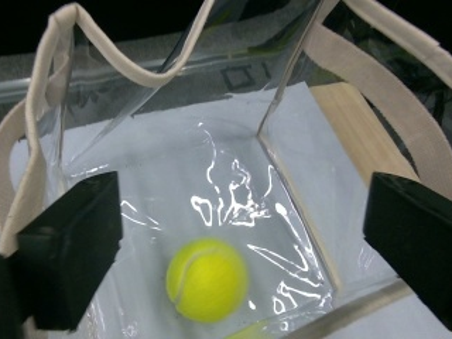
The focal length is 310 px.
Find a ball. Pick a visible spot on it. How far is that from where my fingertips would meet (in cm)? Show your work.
Where the fingertips would meet: at (241, 187), depth ≈ 11.2 cm
Ball: at (208, 278), depth ≈ 24.7 cm
Forward = object depth − fingertip depth = 24.7 − 11.2 = 13.5 cm
Right of the fingertips ≈ -1.6 cm
Down from the fingertips ≈ 8.2 cm
Total distance = √(forward² + right² + down²) = √(13.5² + (-1.6)² + 8.2²) = 15.9 cm
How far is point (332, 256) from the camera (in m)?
0.318
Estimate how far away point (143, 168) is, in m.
0.327
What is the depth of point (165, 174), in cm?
32.8
